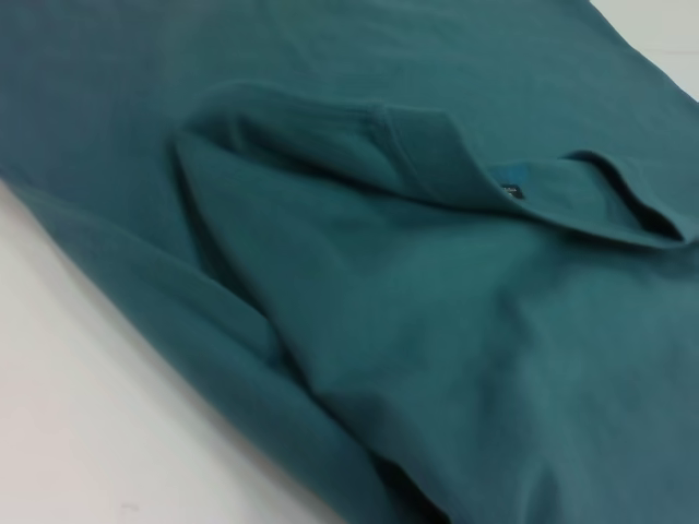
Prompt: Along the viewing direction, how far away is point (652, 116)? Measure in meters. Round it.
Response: ~0.49 m

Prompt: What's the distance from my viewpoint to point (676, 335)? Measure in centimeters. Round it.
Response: ~32 cm

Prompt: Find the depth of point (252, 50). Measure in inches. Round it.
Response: ~15 in

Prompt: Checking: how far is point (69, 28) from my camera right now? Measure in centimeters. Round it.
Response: ~33 cm

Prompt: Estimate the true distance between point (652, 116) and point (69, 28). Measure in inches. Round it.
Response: ~16 in

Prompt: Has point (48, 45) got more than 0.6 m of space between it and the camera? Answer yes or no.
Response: no

